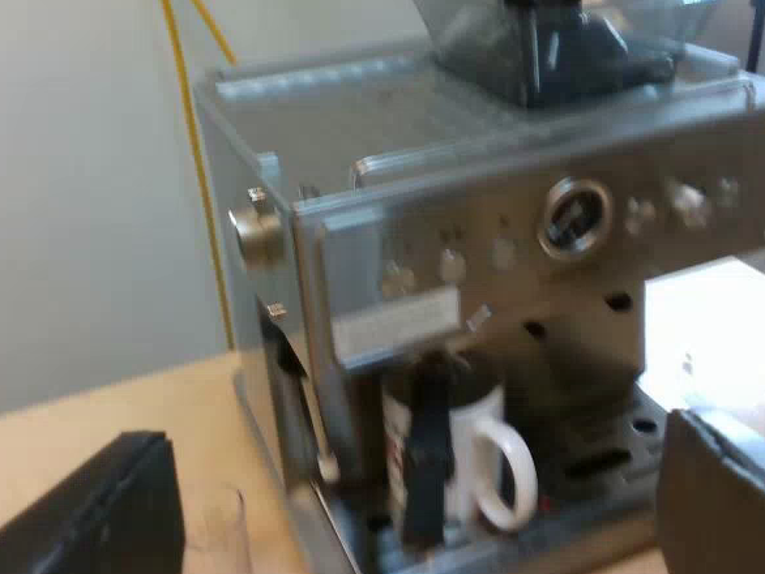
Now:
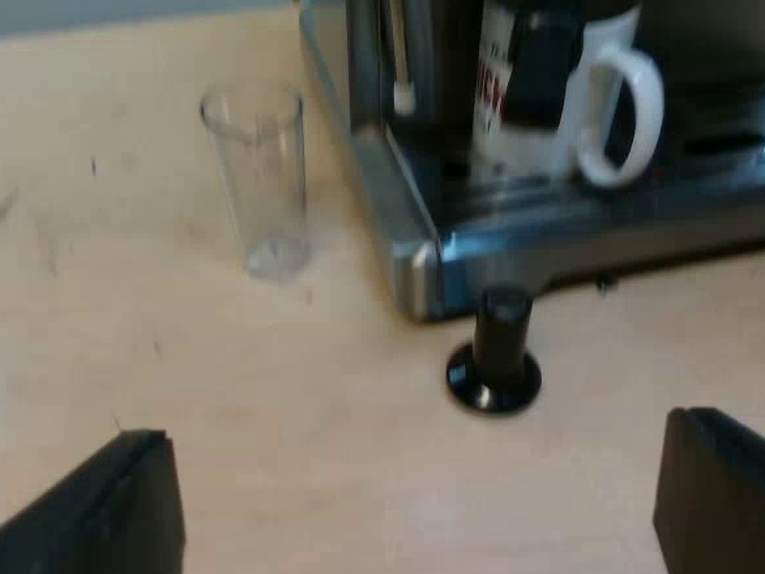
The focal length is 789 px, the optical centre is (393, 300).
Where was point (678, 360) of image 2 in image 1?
out of view
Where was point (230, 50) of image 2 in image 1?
[174, 406]
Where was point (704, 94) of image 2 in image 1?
[576, 416]
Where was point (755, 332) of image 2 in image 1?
out of view
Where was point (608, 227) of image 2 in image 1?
[514, 562]
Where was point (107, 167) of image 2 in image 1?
hidden
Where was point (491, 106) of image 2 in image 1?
[400, 471]
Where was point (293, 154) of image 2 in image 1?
[237, 543]
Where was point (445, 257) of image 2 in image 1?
out of view
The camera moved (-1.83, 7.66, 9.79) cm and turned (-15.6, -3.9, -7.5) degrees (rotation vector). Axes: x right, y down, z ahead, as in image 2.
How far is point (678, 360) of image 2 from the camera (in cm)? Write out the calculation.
In image 1: out of view, so can't triangulate
Estimated depth: about 43.3 cm
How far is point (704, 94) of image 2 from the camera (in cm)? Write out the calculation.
In image 1: (576, 416)
Lens distortion: small
Without the rotation = (576, 416) rotated by (15.6, 3.9, 7.5) degrees = (629, 227)
Parallax in y = 227 - 94 = 133 px
Pixels from centre = 227 - 300 = -73 px
Depth = (focal length * move down - pixels from centre * move ahead) / parallax = (789 * 7.66 - (-73) * 9.79) / 133 = (6043.74 - (-714.67)) / 133 = 6758.41 / 133 = 50.8 cm
